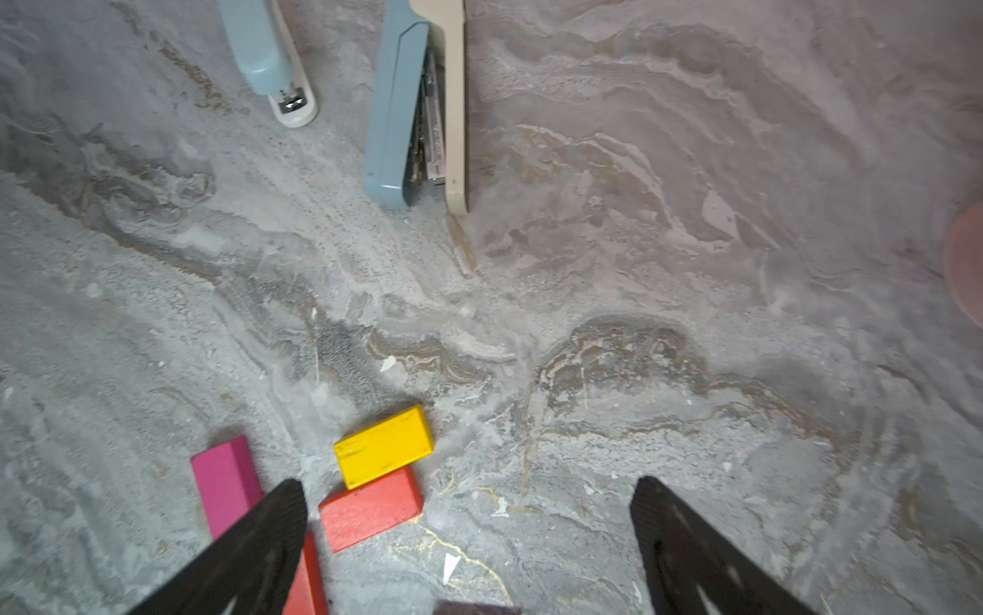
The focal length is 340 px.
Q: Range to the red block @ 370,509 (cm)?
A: 21.7 centimetres.
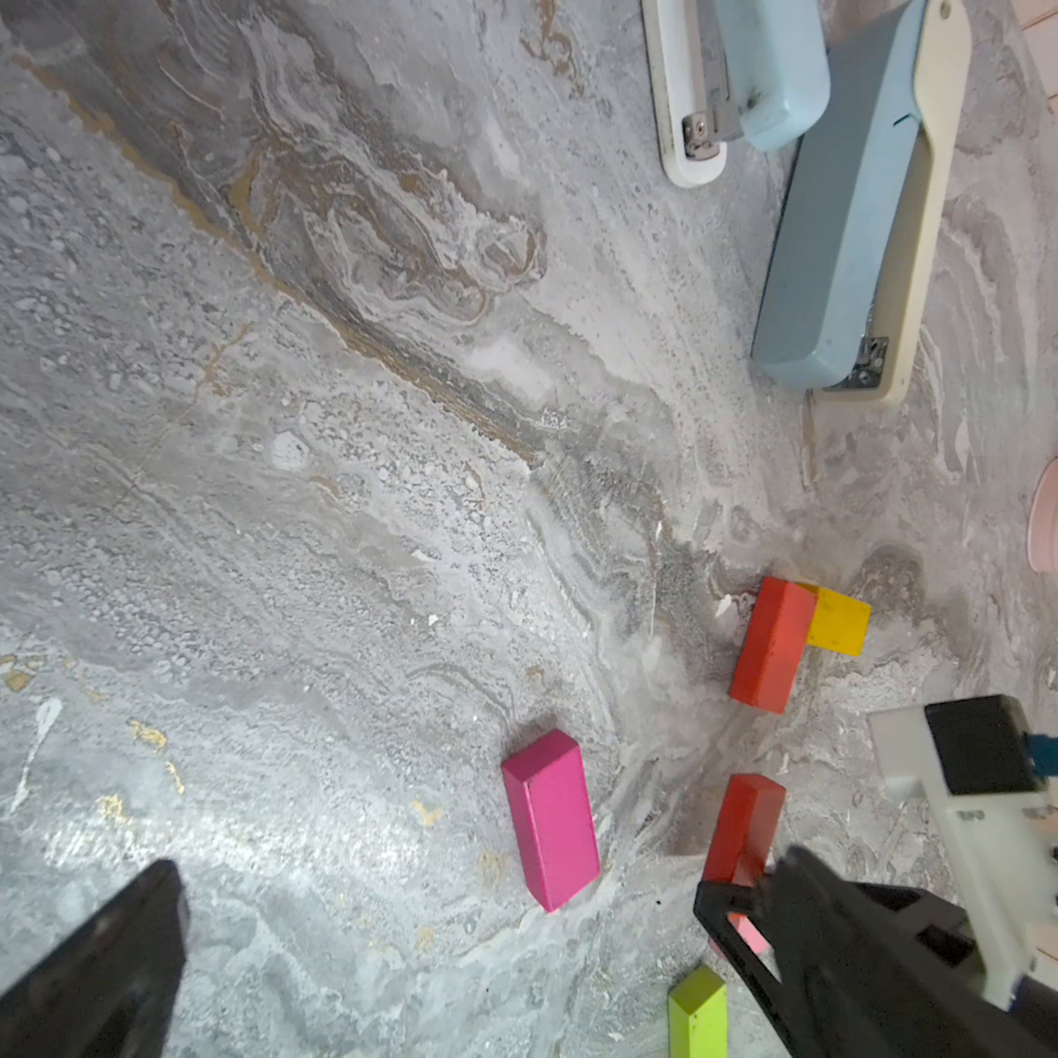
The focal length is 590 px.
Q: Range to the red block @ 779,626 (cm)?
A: 28.1 centimetres.
